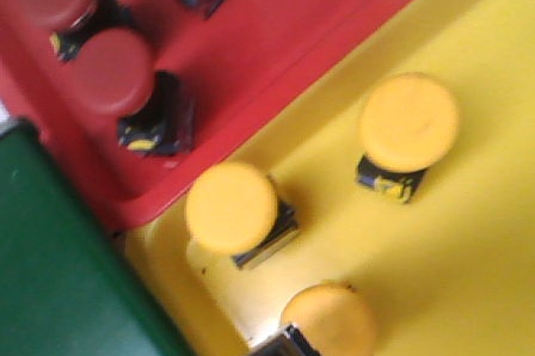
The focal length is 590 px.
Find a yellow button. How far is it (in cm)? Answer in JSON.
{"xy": [411, 117], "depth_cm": 23.2}
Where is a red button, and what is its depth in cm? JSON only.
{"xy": [114, 66], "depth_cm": 25.6}
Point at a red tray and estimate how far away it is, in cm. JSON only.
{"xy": [246, 60], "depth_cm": 32.5}
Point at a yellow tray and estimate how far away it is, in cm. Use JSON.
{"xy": [483, 275], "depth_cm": 29.1}
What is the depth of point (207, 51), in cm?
33.0
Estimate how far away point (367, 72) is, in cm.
30.2
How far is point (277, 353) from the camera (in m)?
0.119
